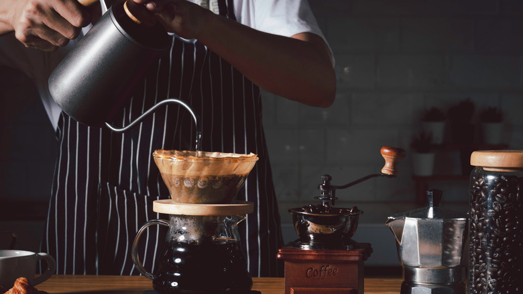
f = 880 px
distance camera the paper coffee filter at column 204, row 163 0.983 metres
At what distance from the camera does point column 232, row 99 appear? 1.432 metres
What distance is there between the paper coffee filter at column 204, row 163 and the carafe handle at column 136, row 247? 0.150 metres
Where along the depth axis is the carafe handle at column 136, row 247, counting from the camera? 1.052 metres
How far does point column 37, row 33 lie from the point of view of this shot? 1.121 metres
